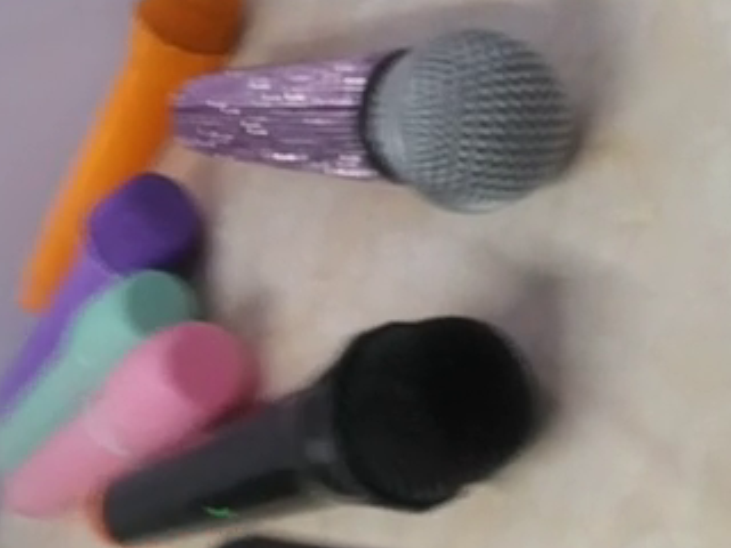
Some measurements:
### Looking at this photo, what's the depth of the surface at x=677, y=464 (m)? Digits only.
0.253

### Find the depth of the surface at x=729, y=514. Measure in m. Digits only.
0.237

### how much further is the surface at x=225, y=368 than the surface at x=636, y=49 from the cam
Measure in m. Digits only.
0.119

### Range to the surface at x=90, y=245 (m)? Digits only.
0.501

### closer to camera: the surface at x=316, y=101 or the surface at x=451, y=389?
surface at x=451, y=389

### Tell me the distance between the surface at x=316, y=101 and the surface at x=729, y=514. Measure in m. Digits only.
0.182

